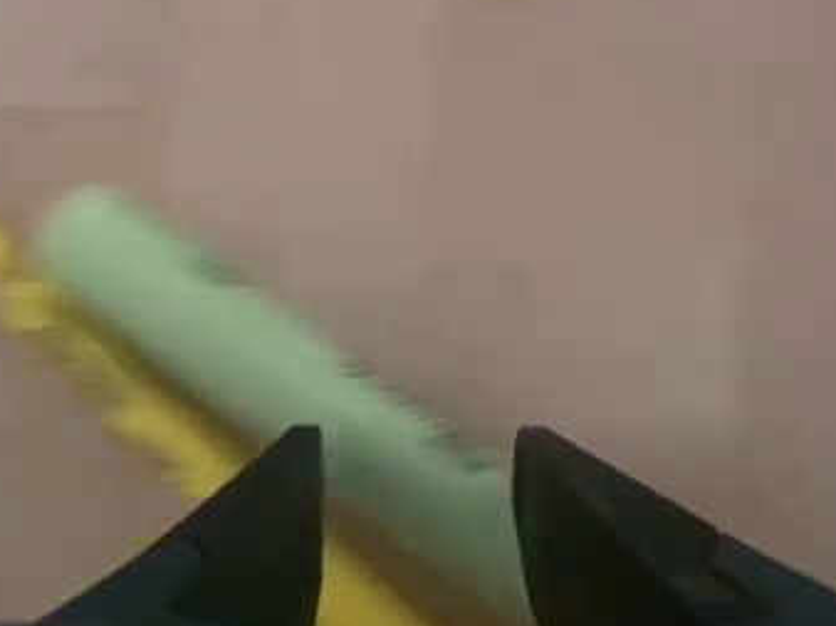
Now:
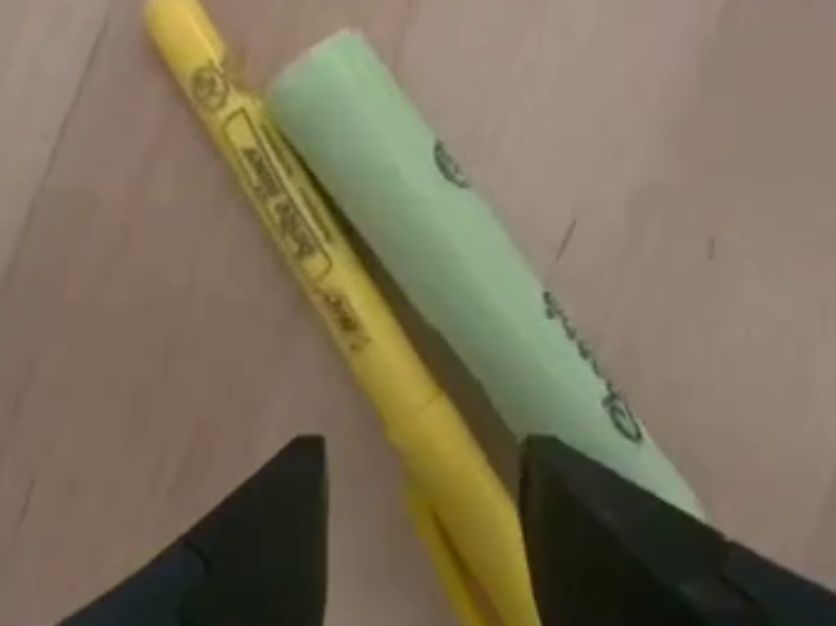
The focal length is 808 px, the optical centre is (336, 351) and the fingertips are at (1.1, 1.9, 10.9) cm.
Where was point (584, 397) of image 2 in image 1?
[408, 441]
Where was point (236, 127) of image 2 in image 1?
[24, 313]
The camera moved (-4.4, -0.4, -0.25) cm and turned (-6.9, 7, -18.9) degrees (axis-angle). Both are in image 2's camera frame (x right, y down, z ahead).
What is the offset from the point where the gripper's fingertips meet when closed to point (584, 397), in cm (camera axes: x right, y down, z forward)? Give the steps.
Same point in image 1: (408, 441)
Lens distortion: small
Corrected for the turn = (408, 441) rotated by (6.9, -7, 18.9) degrees = (294, 347)
Parallax in x = 294 − 584 = -290 px
Pixels from centre = 294 − 336 = -42 px
Depth = (focal length × move right − pixels from centre × move ahead) / parallax = (808 × (-4.4) − (-42) × (-0.25)) / (-290) = (-3555.2 − 10.5) / (-290) = -3565.7 / (-290) = 12.3 cm
Right of the camera = (x − centre x) × depth / focal length = (584 − 336) × 12.3 / 808 = 3.8 cm
Down from the camera = (y − centre y) × depth / focal length = (397 − 351) × 12.3 / 808 = 0.7 cm
From the fingertips = (right, down, depth) − fingertips = (3.8, 0.7, 12.3) − (1.1, 1.9, 10.9) = (2.7, -1.2, 1.4) cm
Between the fingers? no
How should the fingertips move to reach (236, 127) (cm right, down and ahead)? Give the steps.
Same point in image 1: (24, 313)
Lens distortion: small
Corrected for the turn = (24, 313) rotated by (6.9, -7, 18.9) degrees = (-53, 87)
Parallax in x = -53 − 236 = -289 px
Pixels from centre = -53 − 336 = -389 px
Depth = (focal length × move right − pixels from centre × move ahead) / parallax = (808 × (-4.4) − (-389) × (-0.25)) / (-289) = (-3555.2 − 97.25) / (-289) = -3652.45 / (-289) = 12.6 cm
Right of the camera = (x − centre x) × depth / focal length = (236 − 336) × 12.6 / 808 = -1.6 cm
Down from the camera = (y − centre y) × depth / focal length = (127 − 351) × 12.6 / 808 = -3.5 cm
From the fingertips = (right, down, depth) − fingertips = (-1.6, -3.5, 12.6) − (1.1, 1.9, 10.9) = (-2.7, -5.4, 1.7) cm
Between the fingers? no
